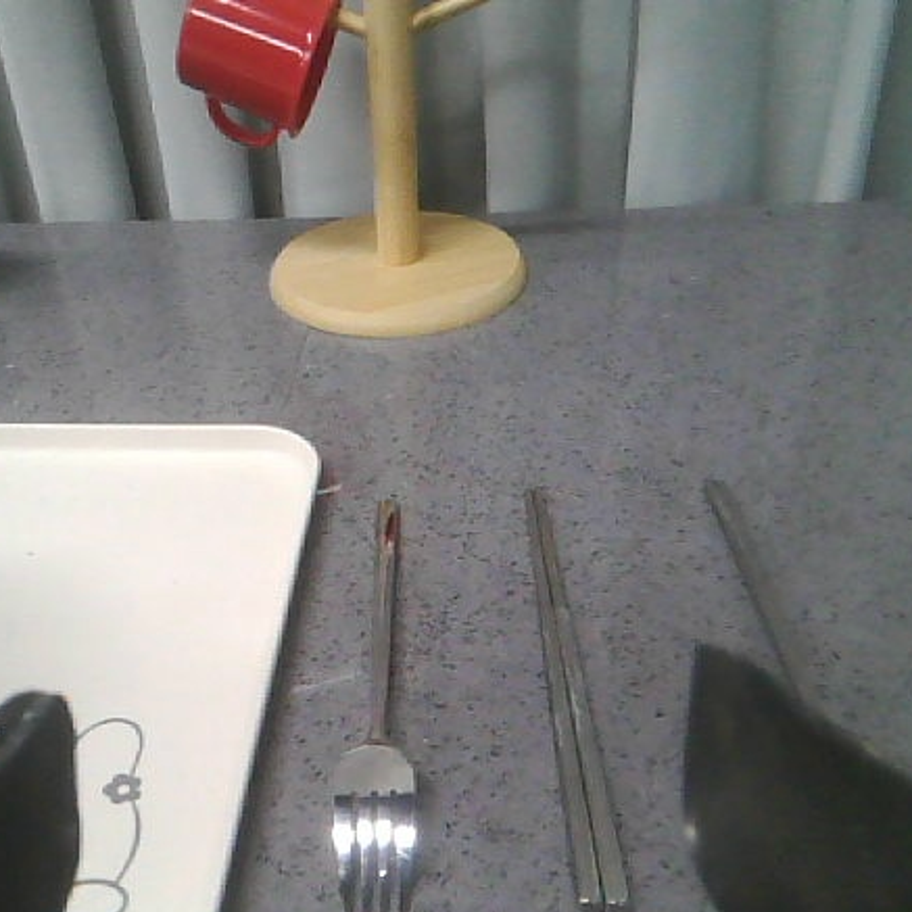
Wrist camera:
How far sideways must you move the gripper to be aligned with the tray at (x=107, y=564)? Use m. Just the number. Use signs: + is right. -0.107
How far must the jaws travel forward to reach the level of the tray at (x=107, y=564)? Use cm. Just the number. 26.8
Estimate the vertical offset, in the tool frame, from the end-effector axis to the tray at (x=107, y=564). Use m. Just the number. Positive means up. -0.103
